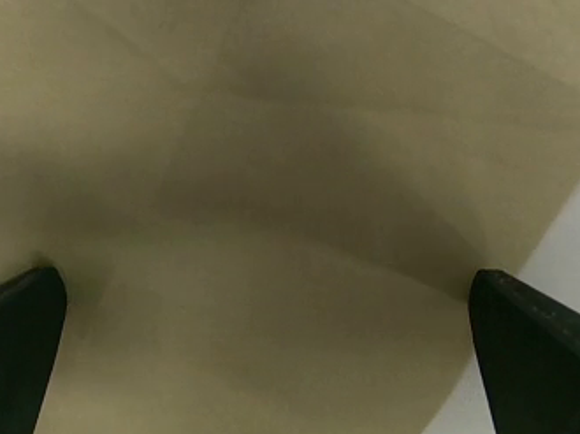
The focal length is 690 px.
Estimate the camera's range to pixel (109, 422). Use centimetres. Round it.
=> Looks like 17 cm.
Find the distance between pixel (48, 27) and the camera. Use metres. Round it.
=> About 0.12 m.
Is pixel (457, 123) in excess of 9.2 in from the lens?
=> no
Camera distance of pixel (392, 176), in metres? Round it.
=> Pixel (392, 176) sits about 0.14 m away.
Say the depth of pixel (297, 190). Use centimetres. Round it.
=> Depth: 14 cm.
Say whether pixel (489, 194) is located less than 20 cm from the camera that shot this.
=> yes
